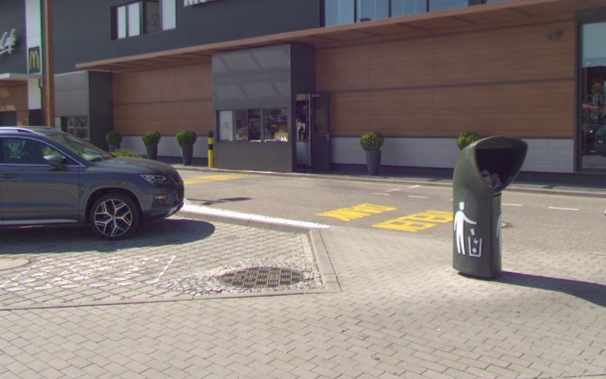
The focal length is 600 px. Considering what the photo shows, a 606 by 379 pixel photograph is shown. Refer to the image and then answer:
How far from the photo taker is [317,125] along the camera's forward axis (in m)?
18.6

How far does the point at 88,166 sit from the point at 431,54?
10187 millimetres

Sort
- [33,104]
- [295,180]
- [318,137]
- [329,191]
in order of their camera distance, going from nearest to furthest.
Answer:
1. [329,191]
2. [295,180]
3. [318,137]
4. [33,104]

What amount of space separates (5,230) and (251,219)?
12.0 feet

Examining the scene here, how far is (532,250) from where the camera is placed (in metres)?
7.09

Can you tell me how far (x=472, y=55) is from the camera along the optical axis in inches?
591

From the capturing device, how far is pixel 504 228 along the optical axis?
5639 mm

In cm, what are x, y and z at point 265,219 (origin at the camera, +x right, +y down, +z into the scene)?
(-65, 50, 1068)

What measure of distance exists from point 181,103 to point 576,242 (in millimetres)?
17743

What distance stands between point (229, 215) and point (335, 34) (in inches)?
292

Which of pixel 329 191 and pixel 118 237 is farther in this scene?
pixel 329 191

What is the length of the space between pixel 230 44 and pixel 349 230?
11237mm

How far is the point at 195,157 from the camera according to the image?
22700mm

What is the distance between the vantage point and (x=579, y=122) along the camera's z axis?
1352cm

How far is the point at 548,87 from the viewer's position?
13792 millimetres

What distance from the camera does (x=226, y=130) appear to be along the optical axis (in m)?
20.1

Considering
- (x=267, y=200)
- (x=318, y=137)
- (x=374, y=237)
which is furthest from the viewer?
(x=318, y=137)

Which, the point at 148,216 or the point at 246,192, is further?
the point at 246,192

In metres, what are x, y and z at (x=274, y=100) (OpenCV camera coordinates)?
(-0.86, -2.65, 18.21)

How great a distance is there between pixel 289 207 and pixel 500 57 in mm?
6616

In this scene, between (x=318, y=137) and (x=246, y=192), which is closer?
(x=246, y=192)

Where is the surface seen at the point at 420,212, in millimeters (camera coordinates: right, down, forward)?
(2157, 413, 11074)

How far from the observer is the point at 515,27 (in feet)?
46.9
